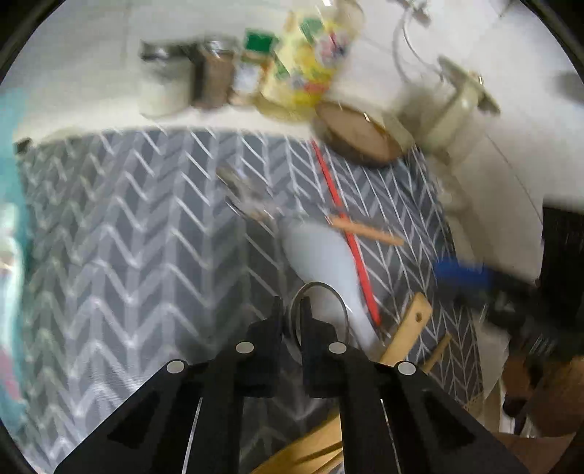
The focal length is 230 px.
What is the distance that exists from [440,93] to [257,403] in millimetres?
460

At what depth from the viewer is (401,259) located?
227mm

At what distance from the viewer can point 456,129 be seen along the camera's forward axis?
0.191m

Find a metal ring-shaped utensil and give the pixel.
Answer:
(321, 291)

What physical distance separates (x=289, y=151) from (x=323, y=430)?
0.265 m

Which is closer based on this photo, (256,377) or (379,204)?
(256,377)

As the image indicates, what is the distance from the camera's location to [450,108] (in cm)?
18.1

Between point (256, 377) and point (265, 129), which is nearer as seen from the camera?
point (256, 377)

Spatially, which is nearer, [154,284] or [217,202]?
[154,284]

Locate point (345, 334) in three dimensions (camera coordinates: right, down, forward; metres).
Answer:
(0.040, 0.065, 0.155)

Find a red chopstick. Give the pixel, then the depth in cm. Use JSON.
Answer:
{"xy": [355, 249], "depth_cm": 20.5}

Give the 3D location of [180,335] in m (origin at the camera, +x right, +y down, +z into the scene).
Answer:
(-0.072, 0.057, 0.125)

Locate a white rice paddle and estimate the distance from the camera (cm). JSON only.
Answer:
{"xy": [324, 255], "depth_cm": 18.8}

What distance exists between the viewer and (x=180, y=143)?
0.195 metres

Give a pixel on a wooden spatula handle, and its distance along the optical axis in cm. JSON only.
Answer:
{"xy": [408, 328], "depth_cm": 17.0}

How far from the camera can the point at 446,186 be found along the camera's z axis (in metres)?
0.307

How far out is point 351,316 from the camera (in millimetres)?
169

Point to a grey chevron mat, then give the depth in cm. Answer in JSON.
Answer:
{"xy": [127, 255], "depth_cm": 13.4}

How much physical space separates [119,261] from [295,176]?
0.603 ft

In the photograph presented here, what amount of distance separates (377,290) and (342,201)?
0.331ft

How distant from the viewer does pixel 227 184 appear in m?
0.194

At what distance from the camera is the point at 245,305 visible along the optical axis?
15.1cm

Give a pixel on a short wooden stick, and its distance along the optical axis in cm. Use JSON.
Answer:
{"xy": [365, 229], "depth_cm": 21.7}
